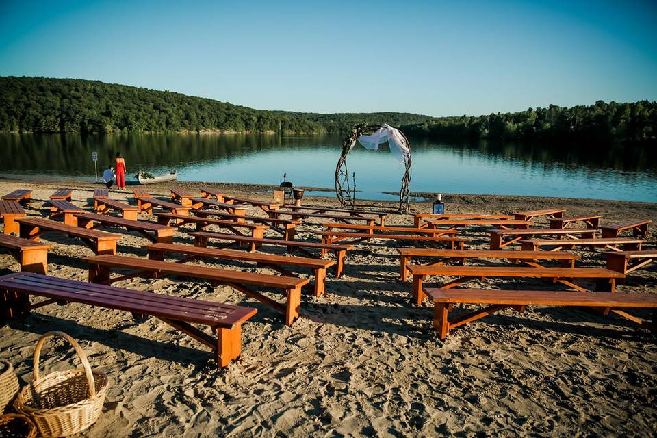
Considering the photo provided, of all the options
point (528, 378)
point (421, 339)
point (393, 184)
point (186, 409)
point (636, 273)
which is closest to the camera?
point (186, 409)

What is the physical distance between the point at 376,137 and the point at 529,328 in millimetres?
9219

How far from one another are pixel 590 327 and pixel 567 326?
0.92ft

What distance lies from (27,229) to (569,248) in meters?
10.7

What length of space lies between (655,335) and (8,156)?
143ft

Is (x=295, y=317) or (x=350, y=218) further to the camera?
(x=350, y=218)

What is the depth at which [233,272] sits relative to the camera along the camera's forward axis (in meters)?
4.80

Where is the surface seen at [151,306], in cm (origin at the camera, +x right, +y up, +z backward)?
(-164, -81, -361)

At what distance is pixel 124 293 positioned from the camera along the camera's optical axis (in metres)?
3.95

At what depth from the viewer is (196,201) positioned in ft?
34.8

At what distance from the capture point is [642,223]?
938 cm

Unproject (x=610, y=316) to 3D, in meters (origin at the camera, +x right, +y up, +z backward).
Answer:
(3.72, -1.28, -5.12)

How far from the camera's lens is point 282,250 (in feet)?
25.9

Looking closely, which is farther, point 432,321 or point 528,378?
point 432,321

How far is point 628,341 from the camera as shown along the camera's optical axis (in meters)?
4.39

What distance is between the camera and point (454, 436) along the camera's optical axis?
109 inches

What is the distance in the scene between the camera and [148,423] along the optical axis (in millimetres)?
2809

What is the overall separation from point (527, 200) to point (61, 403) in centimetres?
1899

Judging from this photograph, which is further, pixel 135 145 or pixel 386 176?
pixel 135 145

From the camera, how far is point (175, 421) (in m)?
2.84

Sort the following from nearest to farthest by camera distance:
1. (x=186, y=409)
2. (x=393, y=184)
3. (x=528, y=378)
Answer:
(x=186, y=409) → (x=528, y=378) → (x=393, y=184)

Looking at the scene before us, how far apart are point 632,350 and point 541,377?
1.46 m

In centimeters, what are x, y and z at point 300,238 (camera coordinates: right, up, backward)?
(-64, -44, -870)
